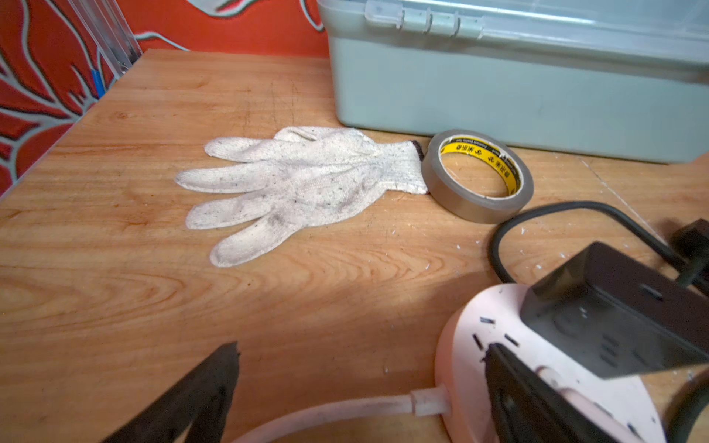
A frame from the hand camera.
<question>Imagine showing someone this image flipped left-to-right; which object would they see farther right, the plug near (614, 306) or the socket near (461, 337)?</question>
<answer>The socket</answer>
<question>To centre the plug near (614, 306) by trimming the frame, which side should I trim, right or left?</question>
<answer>Left</answer>
